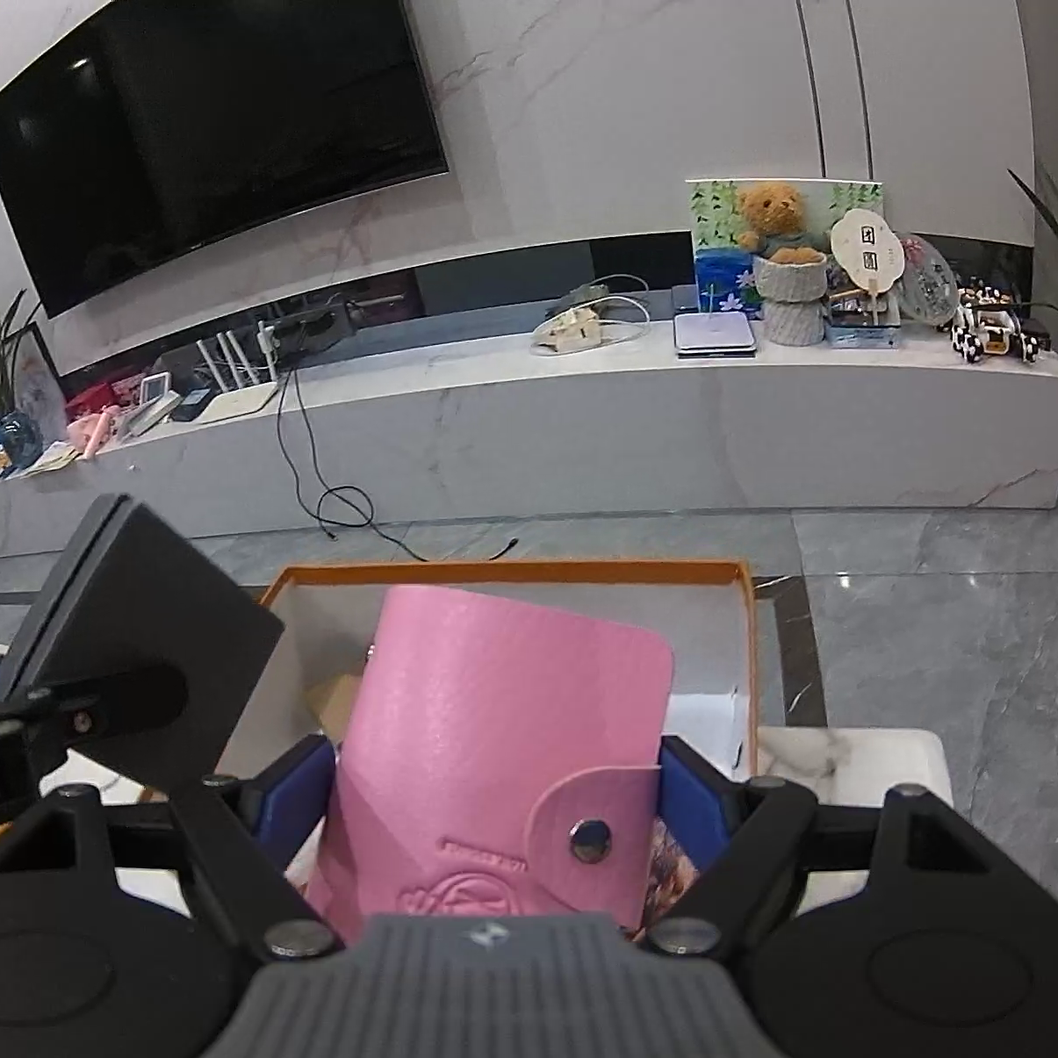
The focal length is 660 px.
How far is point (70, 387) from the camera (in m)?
1.723
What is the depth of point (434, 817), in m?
0.119
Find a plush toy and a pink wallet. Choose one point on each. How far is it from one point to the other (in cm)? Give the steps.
Plush toy: pixel (775, 216), depth ≈ 95.1 cm
Pink wallet: pixel (497, 759), depth ≈ 12.2 cm
Offset in the image plane ≈ 85.2 cm
Depth offset = 95.1 - 12.2 = 82.9 cm
Total distance = √(offset in the image plane² + depth offset²) = √(85.2² + 82.9²) = 118.9 cm
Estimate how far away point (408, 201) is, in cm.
118.7
